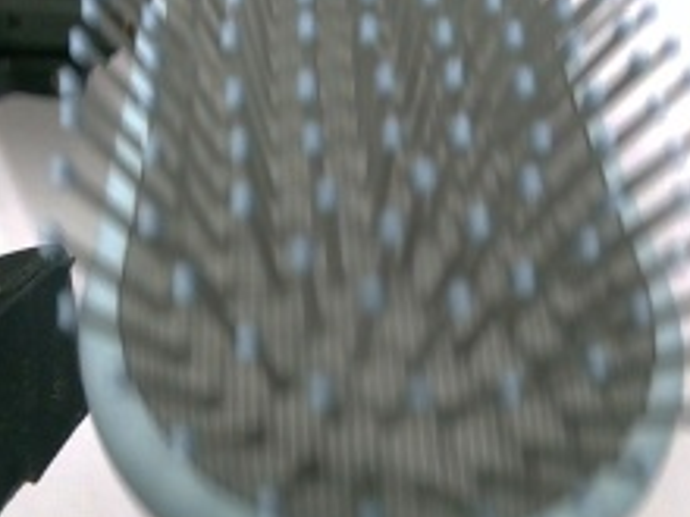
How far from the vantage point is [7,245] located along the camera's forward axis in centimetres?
19.6

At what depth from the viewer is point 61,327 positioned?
0.277ft

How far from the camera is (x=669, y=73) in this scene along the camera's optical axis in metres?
0.19

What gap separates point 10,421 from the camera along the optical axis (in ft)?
0.24

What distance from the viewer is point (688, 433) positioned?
0.17 metres

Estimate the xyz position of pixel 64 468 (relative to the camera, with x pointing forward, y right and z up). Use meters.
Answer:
(0.187, -0.076, -0.057)

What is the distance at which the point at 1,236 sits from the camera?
0.20 metres

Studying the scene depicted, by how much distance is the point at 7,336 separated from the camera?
74mm

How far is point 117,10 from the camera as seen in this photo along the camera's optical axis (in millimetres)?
142

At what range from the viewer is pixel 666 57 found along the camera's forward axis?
0.18m
